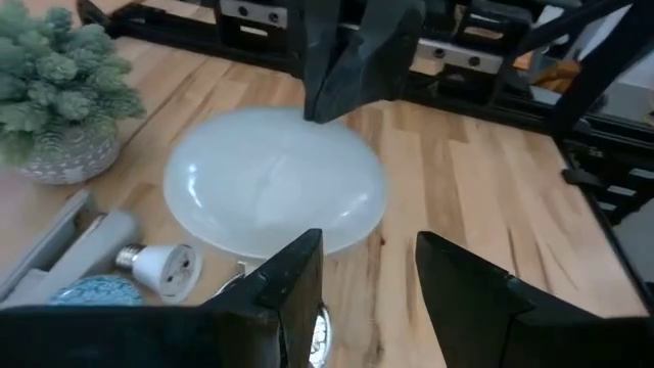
### What's nearer the camera in this picture, the small spare bulb at <158, 263> or the spot at <129, 208>?
the small spare bulb at <158, 263>

### Which of the spot at <211, 116> and the spot at <88, 218> is the camera farther from?
the spot at <211, 116>

### camera to the spot at <159, 112> distance pls
about 410 mm

